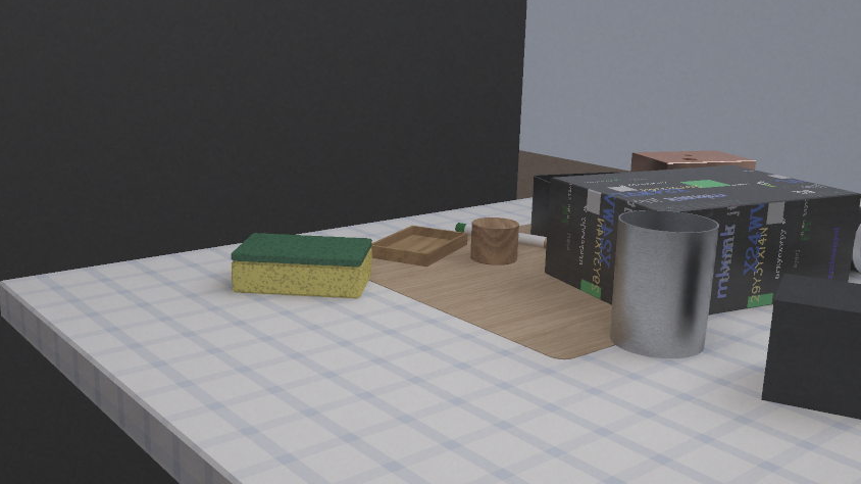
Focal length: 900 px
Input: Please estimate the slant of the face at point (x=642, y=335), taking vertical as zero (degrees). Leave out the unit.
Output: 1
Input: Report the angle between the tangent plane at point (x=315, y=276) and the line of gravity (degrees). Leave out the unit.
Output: 0
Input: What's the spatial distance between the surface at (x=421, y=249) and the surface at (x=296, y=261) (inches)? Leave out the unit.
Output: 6.2
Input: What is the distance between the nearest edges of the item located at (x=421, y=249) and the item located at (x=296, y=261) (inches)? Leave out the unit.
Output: 1.7
